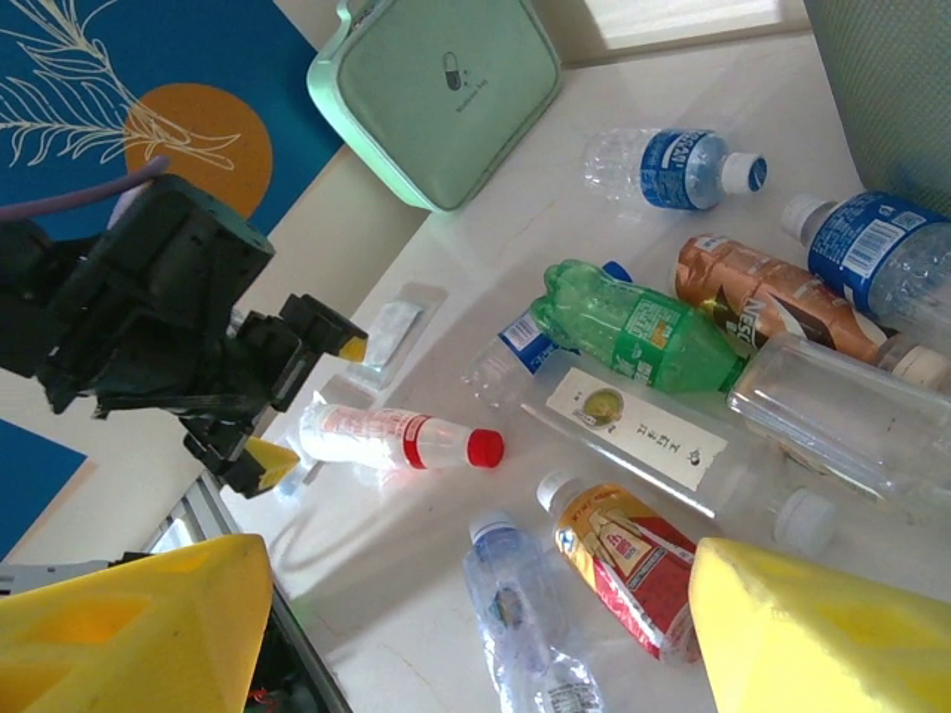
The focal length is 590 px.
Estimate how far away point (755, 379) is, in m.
0.319
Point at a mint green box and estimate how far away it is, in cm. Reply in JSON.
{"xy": [439, 82], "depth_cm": 65.2}
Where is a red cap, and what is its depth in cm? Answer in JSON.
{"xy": [485, 447], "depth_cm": 46.0}
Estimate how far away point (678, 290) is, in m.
0.399
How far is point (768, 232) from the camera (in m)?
0.443
